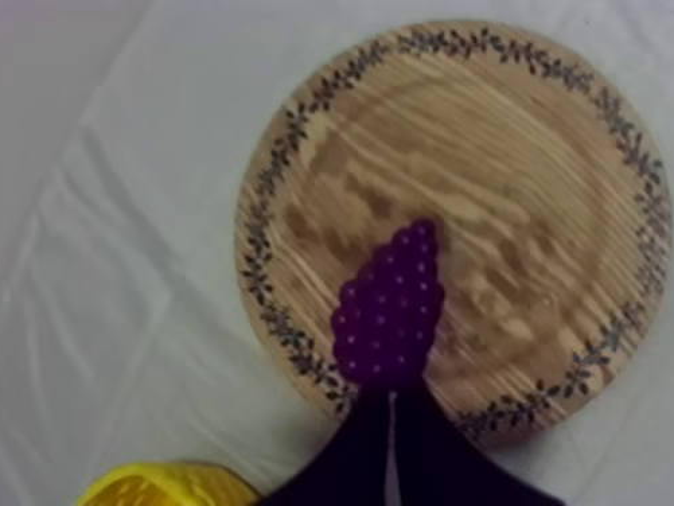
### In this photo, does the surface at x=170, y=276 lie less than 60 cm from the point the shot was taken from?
yep

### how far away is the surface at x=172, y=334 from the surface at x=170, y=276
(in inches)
around 2.1 in

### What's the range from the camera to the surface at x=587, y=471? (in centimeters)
around 31.6 cm

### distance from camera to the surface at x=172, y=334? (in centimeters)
around 45.9 cm

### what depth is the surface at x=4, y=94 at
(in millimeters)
around 460 mm

